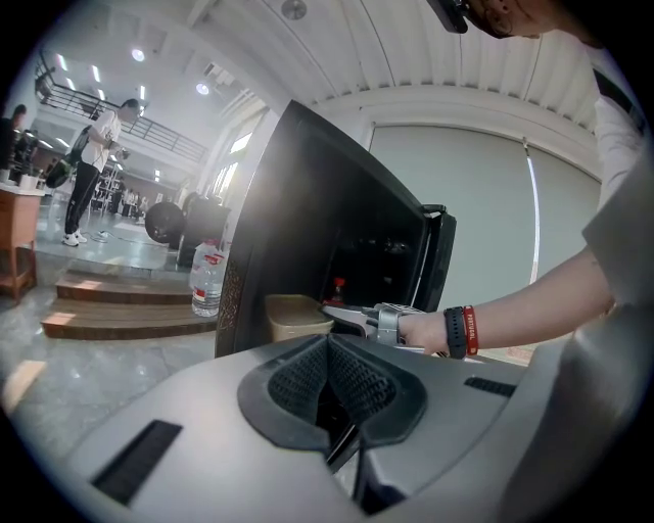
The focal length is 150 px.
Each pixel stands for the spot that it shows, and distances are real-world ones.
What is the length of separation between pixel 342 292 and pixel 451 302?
144.3 cm

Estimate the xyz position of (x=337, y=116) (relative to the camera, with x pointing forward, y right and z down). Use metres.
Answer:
(1.885, 0.139, -2.238)

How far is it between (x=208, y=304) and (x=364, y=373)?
1.696 metres

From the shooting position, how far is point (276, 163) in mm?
176

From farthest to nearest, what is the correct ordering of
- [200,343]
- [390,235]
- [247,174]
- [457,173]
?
[247,174], [457,173], [200,343], [390,235]

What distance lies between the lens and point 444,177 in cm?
138.5

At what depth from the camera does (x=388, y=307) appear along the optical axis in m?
0.252

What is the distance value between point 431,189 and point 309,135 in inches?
71.98

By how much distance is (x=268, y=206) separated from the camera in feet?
0.606

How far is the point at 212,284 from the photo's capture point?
4.174 ft

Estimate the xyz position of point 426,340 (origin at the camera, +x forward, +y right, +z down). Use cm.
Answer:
(19.8, 14.9, 12.2)

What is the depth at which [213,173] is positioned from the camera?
3.276 metres

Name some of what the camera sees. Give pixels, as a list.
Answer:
- water bottle [205, 278]

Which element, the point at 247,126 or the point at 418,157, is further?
the point at 247,126

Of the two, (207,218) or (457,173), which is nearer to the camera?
(457,173)

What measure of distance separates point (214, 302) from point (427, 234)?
174.1cm

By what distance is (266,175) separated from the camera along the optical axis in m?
0.173

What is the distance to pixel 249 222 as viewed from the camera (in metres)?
0.177
